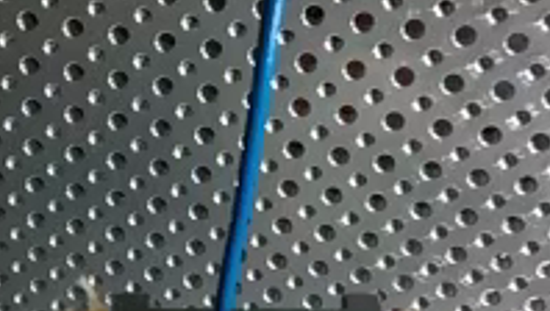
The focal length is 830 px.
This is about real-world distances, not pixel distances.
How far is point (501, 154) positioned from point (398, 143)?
43 mm

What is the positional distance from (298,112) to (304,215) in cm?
5.1

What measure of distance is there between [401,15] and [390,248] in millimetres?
109

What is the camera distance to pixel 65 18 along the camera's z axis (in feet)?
1.168

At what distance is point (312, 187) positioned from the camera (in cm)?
37.8

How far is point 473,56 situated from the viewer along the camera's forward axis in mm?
343

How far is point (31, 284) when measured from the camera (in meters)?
0.423

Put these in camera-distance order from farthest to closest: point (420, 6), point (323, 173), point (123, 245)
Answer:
1. point (123, 245)
2. point (323, 173)
3. point (420, 6)

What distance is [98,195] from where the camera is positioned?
1.292ft

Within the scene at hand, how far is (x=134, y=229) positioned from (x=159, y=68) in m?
0.084

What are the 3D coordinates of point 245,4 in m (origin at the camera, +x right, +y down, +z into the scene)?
(-0.012, -0.061, 0.344)

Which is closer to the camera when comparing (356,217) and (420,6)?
(420,6)

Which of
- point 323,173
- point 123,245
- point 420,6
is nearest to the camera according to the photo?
point 420,6

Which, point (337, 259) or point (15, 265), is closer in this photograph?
point (337, 259)

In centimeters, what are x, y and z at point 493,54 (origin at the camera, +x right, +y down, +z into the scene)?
(8.6, -4.0, 34.2)

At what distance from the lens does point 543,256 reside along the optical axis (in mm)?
380

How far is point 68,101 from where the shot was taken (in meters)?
0.374

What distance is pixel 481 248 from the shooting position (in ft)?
1.252

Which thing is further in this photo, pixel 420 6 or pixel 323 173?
pixel 323 173

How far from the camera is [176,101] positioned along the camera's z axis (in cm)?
36.7

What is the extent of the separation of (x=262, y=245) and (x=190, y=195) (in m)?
0.043

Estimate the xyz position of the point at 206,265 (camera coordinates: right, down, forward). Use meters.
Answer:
(-0.033, 0.054, 0.404)

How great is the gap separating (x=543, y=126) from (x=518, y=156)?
16mm
